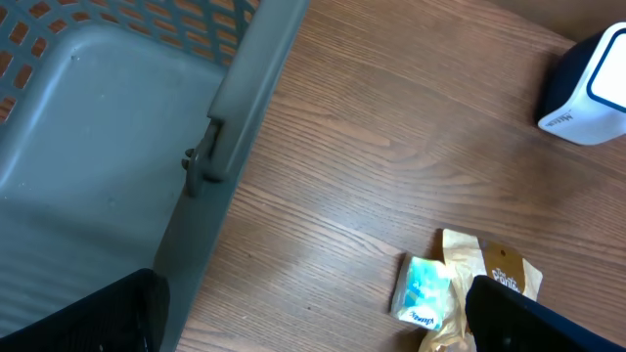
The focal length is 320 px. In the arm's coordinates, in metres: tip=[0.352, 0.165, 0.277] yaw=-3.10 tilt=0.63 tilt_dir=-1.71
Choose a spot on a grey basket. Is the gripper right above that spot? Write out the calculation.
Grey basket: pixel (98, 147)
Spot straight below the gripper: (282, 243)
Offset right in the picture: about -0.214 m
Offset up in the picture: about 0.108 m
Picture right, in the arm's axes = (cos(yaw), sin(yaw)) = (cos(-3.10), sin(-3.10)) = (-0.999, -0.042)
Picture up, in the arm's axes = (-sin(yaw), cos(yaw)) = (0.042, -0.999)
Move = offset right * picture right + offset up * picture up = -0.214 * (-0.999, -0.042) + 0.108 * (0.042, -0.999) = (0.218, -0.099) m
Goal = tip + move = (0.352, 0.165) + (0.218, -0.099) = (0.570, 0.066) m
Distance to move = sqrt(0.218^2 + (-0.099)^2) = 0.239 m
Lined up (within 0.02 m)? 0.239 >= 0.02, so no
